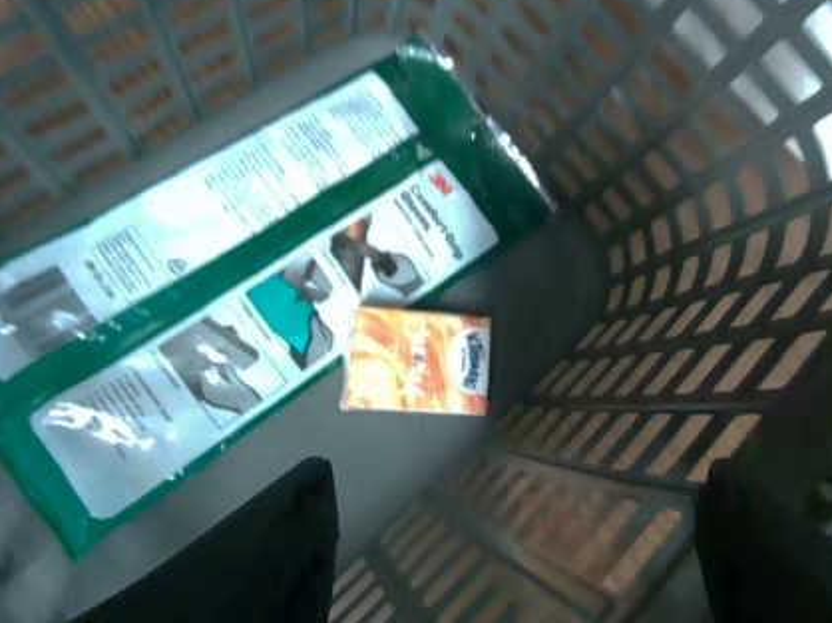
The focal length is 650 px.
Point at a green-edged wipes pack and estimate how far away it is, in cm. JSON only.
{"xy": [116, 347], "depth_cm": 30.9}
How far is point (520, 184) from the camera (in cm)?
39.8
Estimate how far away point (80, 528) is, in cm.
28.9
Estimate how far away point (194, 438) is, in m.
0.31
